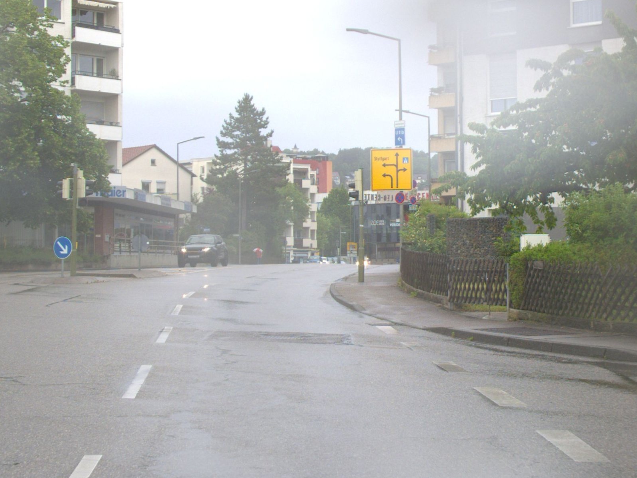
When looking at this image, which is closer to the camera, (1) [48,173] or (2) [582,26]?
(2) [582,26]

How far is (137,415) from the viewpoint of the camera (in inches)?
430

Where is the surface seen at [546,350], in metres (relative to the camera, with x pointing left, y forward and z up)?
(-3.03, 18.20, -1.48)

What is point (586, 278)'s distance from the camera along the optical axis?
20789 mm

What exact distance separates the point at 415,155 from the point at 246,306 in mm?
23255

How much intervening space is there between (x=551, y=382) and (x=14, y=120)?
5057 cm

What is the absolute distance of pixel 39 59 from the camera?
5990 cm

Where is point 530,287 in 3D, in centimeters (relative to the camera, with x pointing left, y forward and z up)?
(-338, 2182, -77)

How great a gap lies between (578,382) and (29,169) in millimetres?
48480

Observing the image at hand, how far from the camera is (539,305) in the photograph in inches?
854

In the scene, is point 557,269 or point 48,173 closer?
point 557,269

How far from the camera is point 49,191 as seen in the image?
205ft

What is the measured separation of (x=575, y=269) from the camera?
811 inches

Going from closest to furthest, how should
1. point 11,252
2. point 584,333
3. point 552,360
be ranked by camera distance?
point 552,360 < point 584,333 < point 11,252

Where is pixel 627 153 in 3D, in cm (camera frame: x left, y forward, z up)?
(-596, 2637, 163)

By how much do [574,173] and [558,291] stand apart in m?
9.74

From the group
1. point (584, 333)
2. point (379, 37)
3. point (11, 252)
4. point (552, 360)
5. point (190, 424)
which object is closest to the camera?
point (190, 424)

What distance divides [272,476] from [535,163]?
65.5 feet

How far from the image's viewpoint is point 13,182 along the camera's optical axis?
62517 millimetres

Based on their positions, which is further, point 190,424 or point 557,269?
point 557,269

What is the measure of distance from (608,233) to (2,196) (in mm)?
43496

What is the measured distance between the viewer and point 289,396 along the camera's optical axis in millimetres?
12536

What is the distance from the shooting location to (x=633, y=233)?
2218 centimetres
